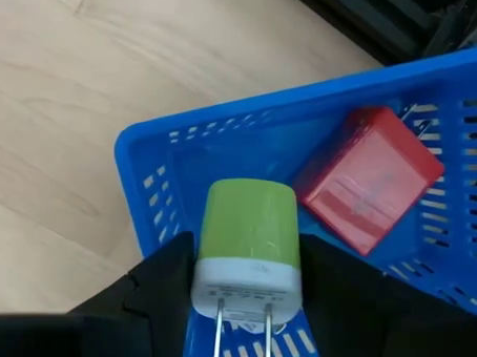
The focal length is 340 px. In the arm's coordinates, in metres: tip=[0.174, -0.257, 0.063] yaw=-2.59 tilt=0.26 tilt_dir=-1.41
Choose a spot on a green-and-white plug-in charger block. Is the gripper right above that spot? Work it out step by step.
Green-and-white plug-in charger block: pixel (247, 247)
Going straight down, the gripper lands at: (242, 244)
Gap right in the picture: about -0.004 m
Gap up in the picture: about 0.007 m
Picture right, in the arm's axes = (cos(yaw), sin(yaw)) = (cos(-2.59), sin(-2.59)) = (-0.852, -0.524)
Picture up, in the arm's axes = (-sin(yaw), cos(yaw)) = (0.524, -0.852)
Move = gap right * picture right + gap up * picture up = -0.004 * (-0.852, -0.524) + 0.007 * (0.524, -0.852) = (0.007, -0.004) m
New position = tip + move = (0.174, -0.257) + (0.007, -0.004) = (0.181, -0.261) m
Distance to move = sqrt(0.007^2 + (-0.004)^2) = 0.008 m
Lined up (within 0.02 m)? 0.008 < 0.02, so yes
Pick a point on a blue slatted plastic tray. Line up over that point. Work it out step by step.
Blue slatted plastic tray: pixel (461, 195)
Going straight down, the gripper lands at: (242, 244)
Gap right in the picture: about 0.110 m
Gap up in the picture: about 0.010 m
Picture right, in the arm's axes = (cos(yaw), sin(yaw)) = (cos(-2.59), sin(-2.59)) = (-0.852, -0.524)
Picture up, in the arm's axes = (-sin(yaw), cos(yaw)) = (0.524, -0.852)
Move = gap right * picture right + gap up * picture up = 0.110 * (-0.852, -0.524) + 0.010 * (0.524, -0.852) = (-0.088, -0.066) m
New position = tip + move = (0.174, -0.257) + (-0.088, -0.066) = (0.086, -0.323) m
Distance to move = sqrt((-0.088)^2 + (-0.066)^2) = 0.110 m
Lined up to begin with (within 0.02 m)? 0.110 >= 0.02, so no
